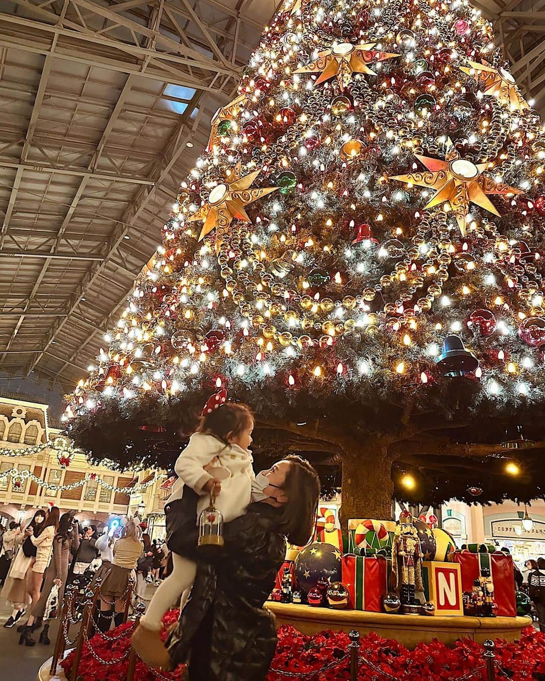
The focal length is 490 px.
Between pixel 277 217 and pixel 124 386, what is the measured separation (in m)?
1.87

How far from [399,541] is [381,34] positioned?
173 inches

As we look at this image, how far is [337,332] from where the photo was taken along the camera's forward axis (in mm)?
3316

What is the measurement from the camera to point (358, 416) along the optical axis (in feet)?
11.9

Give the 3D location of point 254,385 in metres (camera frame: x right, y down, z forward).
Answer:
(-0.13, 0.31, 3.45)

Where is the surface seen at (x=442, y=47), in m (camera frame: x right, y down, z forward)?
(1.57, -2.70, 4.56)

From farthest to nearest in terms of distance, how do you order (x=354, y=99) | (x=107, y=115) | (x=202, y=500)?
(x=107, y=115) > (x=354, y=99) > (x=202, y=500)

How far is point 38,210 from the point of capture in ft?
44.4

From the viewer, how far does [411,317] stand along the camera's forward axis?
3.28 metres

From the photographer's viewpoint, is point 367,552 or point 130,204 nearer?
point 367,552

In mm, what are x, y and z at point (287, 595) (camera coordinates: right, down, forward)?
(107, 1777, 3445)

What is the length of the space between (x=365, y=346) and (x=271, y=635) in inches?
70.6

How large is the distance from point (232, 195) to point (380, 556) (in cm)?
293

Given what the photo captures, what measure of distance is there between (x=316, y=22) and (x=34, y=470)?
28.9m

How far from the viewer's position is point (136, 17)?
9023 mm

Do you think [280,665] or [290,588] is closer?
[280,665]

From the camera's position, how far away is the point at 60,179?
12203 mm

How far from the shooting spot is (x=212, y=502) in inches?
109

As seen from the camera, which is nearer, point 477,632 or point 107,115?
point 477,632

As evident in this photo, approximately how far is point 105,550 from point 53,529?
8.36ft

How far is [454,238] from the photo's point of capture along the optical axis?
12.0 feet

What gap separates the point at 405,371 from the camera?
319cm

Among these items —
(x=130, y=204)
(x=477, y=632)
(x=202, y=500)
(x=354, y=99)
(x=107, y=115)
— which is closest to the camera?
(x=202, y=500)
